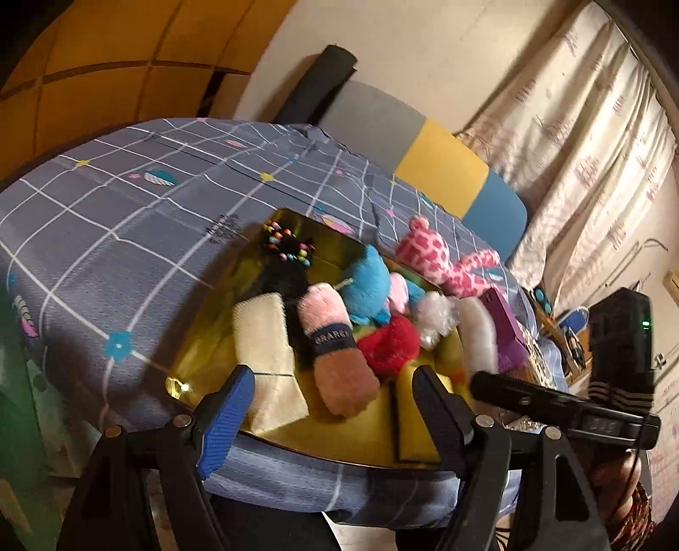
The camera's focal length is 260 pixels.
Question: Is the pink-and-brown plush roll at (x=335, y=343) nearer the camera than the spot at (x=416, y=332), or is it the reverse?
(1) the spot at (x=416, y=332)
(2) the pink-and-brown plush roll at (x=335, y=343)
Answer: (2)

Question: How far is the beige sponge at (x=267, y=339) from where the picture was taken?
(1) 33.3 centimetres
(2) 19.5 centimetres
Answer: (2)

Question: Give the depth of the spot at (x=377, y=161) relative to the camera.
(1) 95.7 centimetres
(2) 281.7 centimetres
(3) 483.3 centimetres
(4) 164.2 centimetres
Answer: (1)

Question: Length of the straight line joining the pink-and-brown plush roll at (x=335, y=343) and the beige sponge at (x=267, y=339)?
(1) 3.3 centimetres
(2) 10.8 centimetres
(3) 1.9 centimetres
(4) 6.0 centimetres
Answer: (4)

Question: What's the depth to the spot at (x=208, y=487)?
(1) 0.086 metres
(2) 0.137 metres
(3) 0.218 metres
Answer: (2)

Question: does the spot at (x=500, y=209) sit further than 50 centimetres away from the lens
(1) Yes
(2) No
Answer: (1)

